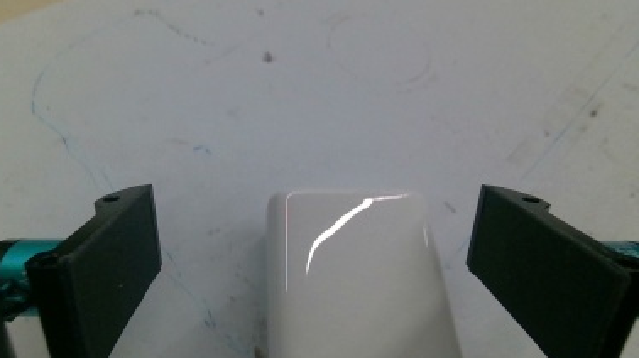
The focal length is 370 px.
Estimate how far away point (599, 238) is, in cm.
13.5
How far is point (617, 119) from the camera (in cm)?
16.6
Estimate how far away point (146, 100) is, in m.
0.152
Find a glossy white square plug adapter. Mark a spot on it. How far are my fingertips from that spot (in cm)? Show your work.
Where the fingertips would meet: at (312, 223), depth ≈ 11.4 cm
Glossy white square plug adapter: at (360, 318), depth ≈ 8.8 cm
Forward = object depth - fingertip depth = 8.8 - 11.4 = -2.6 cm
Right of the fingertips ≈ 1.0 cm
Down from the fingertips ≈ 2.1 cm
Distance = √(forward² + right² + down²) = √((-2.6)² + 1.0² + 2.1²) = 3.5 cm
